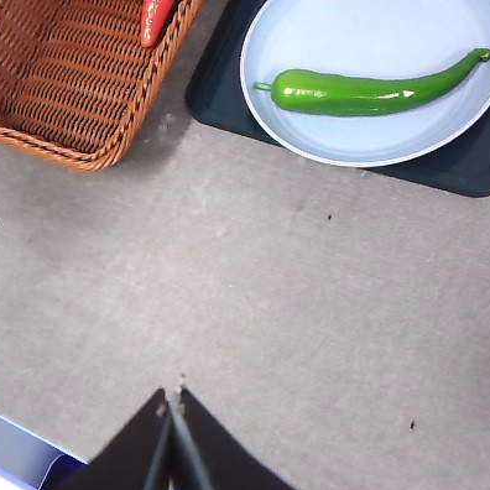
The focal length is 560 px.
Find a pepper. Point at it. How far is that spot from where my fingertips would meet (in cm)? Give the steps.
Where the fingertips would meet: at (176, 429), depth ≈ 12.3 cm
Pepper: at (371, 92), depth ≈ 42.8 cm
Ahead = object depth - fingertip depth = 42.8 - 12.3 = 30.5 cm
Right of the fingertips ≈ 15.1 cm
Down from the fingertips ≈ -18.5 cm
Straight-line distance = √(ahead² + right² + down²) = √(30.5² + 15.1² + (-18.5)²) = 38.7 cm
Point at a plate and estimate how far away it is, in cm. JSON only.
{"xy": [309, 130], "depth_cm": 45.7}
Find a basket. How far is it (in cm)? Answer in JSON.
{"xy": [63, 73], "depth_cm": 53.1}
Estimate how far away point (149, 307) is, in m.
0.458
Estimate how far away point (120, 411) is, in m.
0.441
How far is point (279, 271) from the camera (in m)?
0.438
